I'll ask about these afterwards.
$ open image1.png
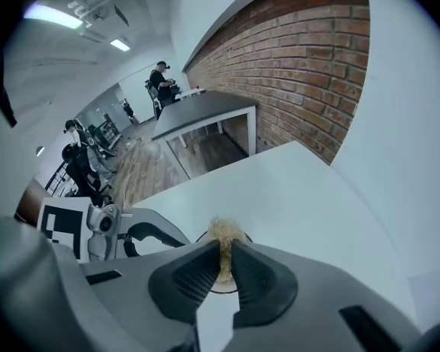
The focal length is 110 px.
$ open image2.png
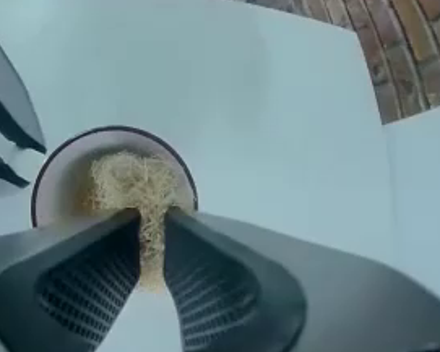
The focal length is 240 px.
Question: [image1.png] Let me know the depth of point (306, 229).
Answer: 17.6 centimeters.

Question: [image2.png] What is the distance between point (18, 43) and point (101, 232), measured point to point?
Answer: 19.6 centimeters.

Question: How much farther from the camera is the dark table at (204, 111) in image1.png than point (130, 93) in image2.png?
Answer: 61.0 centimeters.

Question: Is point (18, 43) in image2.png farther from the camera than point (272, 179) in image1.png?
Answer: Nope.

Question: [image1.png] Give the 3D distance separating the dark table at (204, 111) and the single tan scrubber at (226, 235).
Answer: 89.6 centimeters.

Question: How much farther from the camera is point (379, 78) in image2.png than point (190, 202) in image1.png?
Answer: 23.3 centimeters.

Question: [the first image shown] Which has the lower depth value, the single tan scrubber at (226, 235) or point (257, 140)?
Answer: The single tan scrubber at (226, 235).

